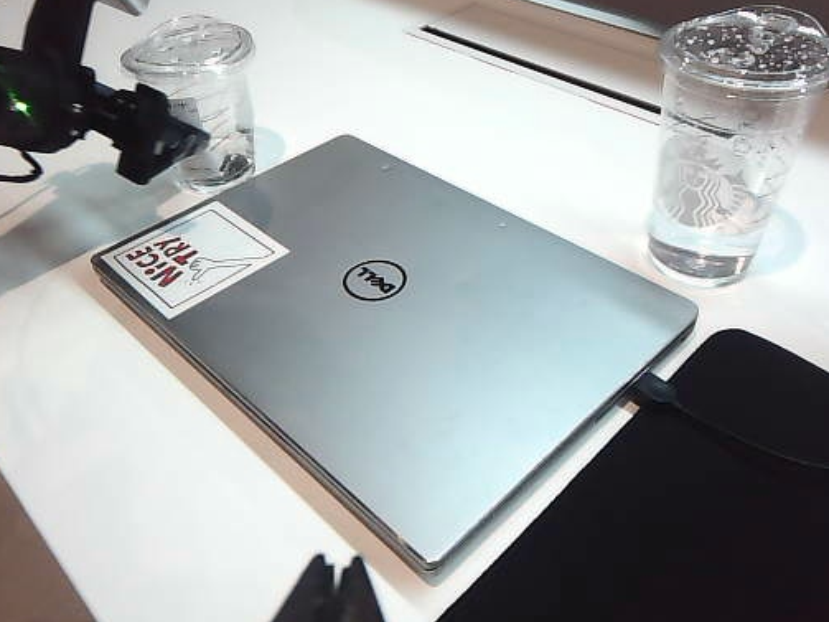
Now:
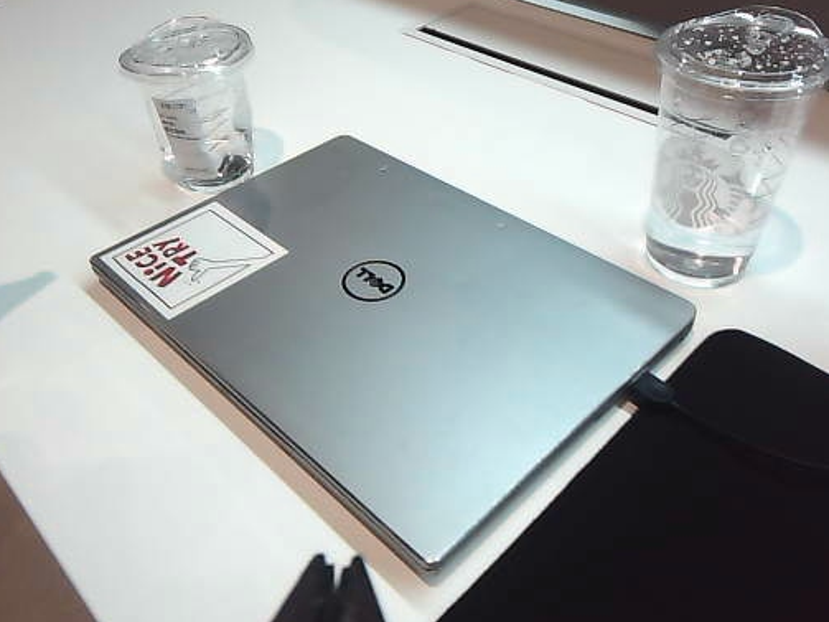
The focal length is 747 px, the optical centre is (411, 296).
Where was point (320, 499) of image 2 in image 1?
[320, 499]
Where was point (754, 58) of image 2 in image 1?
[757, 57]
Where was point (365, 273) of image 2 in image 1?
[366, 272]
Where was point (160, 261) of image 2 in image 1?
[161, 260]
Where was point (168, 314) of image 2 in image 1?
[169, 313]
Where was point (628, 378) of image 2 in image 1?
[630, 378]
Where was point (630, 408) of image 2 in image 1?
[631, 408]
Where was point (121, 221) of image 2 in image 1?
[122, 221]
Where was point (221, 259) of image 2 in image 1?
[222, 259]
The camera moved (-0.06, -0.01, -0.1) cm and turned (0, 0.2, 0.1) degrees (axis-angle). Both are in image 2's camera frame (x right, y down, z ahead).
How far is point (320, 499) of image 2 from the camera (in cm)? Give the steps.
Match in image 1: (320, 499)
Lens distortion: small
Without the rotation = (320, 499) rotated by (0, -0.2, -0.1) degrees = (318, 499)
Shift in x = 318 - 320 = -2 px, too small to triangulate
Depth ≈ 37.3 cm
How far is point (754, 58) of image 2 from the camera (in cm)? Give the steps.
Match in image 1: (757, 57)
Lens distortion: small
Without the rotation = (757, 57) rotated by (0, -0.2, -0.1) degrees = (753, 57)
Shift in x = 753 - 754 = -1 px, too small to triangulate
Depth ≈ 40.5 cm
